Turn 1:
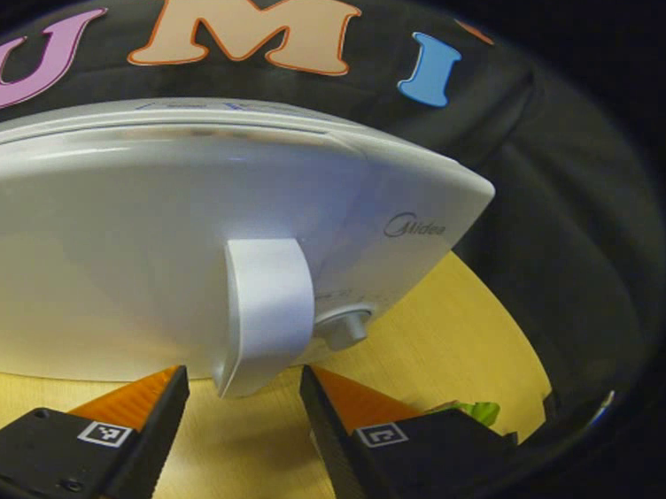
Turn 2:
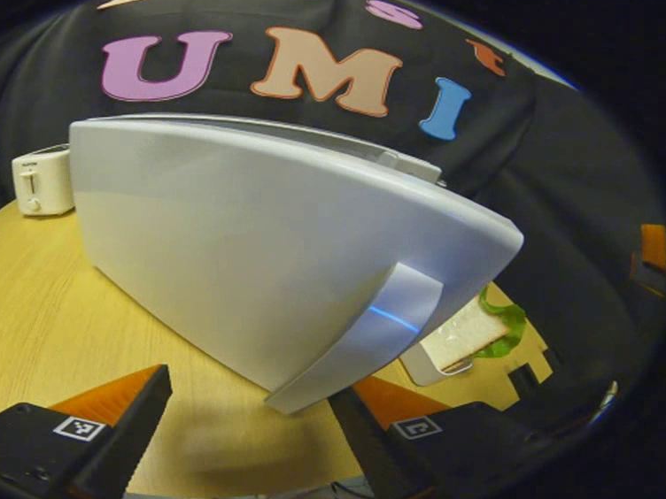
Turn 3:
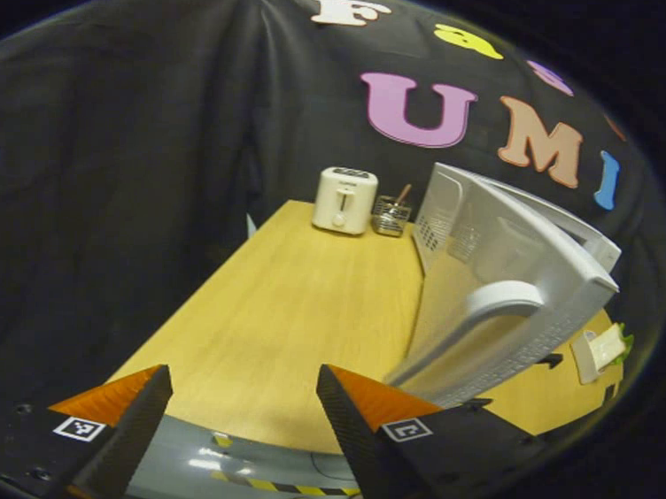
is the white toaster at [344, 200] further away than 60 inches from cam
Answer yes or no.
No

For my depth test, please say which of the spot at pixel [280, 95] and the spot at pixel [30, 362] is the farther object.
The spot at pixel [280, 95]

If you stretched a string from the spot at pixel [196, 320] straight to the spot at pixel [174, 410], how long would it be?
5.4 inches

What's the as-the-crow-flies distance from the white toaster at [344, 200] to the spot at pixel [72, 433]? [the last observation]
23.2 inches

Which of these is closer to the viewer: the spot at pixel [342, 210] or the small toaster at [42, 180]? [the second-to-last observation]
The spot at pixel [342, 210]

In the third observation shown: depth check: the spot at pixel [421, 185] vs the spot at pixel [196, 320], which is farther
The spot at pixel [421, 185]

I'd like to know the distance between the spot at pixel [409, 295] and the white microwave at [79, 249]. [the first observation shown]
16.9 inches

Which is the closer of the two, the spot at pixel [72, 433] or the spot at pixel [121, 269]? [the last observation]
The spot at pixel [72, 433]

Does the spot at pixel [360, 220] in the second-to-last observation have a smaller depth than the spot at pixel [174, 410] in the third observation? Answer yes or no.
Yes

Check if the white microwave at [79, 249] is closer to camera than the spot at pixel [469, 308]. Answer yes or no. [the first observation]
Yes

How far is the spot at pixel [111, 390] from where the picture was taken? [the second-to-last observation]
3.0 inches

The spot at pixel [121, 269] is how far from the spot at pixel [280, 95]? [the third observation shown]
25.9 inches

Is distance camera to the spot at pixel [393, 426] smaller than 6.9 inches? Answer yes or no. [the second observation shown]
Yes

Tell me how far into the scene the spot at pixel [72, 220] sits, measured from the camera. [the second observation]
13.5 inches

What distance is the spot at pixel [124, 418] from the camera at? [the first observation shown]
2.4 inches

